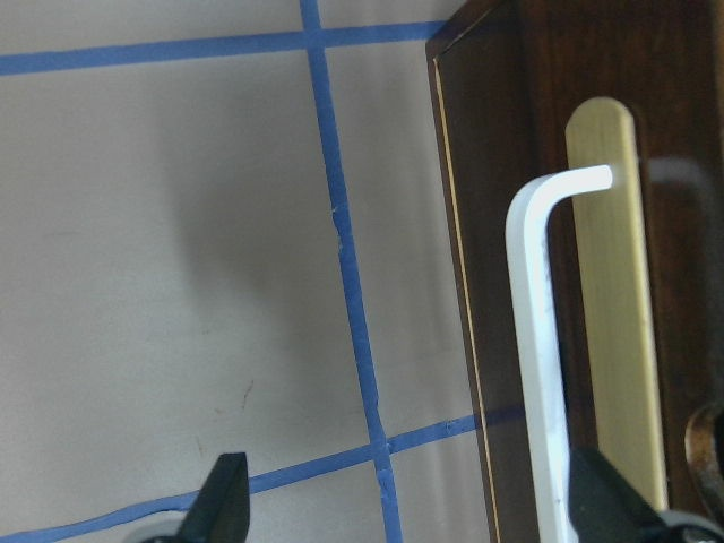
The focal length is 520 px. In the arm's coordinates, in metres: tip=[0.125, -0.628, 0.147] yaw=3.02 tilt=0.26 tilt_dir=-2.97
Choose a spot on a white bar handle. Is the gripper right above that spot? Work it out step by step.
White bar handle: at (526, 225)
Going straight down, the gripper lands at: (325, 364)
Gap right in the picture ≈ 0.036 m
Gap up in the picture ≈ 0.071 m
Picture right, in the arm's axes = (cos(yaw), sin(yaw)) = (cos(3.02), sin(3.02)) = (-0.993, 0.121)
Picture up, in the arm's axes = (-sin(yaw), cos(yaw)) = (-0.121, -0.993)
Move = gap right × picture right + gap up × picture up = 0.036 × (-0.993, 0.121) + 0.071 × (-0.121, -0.993) = (-0.044, -0.066) m
Goal = tip + move = (0.125, -0.628) + (-0.044, -0.066) = (0.081, -0.694) m
Distance to move = √((-0.044)² + (-0.066)²) = 0.079 m
Lined up (within 0.02 m)? 0.079 ≥ 0.02, so no
